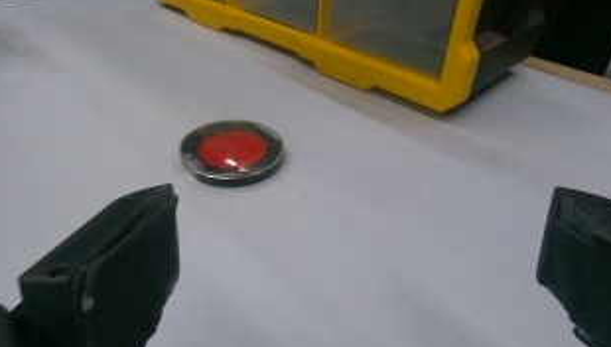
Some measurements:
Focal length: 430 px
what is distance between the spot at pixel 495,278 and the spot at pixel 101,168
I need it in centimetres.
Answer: 21.7 cm.
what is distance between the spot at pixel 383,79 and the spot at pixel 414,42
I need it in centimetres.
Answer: 3.5 cm.
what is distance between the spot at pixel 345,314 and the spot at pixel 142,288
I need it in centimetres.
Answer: 11.2 cm.
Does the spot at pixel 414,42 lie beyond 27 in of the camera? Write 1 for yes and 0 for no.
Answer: 0
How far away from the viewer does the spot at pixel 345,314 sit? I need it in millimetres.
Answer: 174 mm.
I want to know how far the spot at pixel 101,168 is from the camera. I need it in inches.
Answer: 9.8 in.
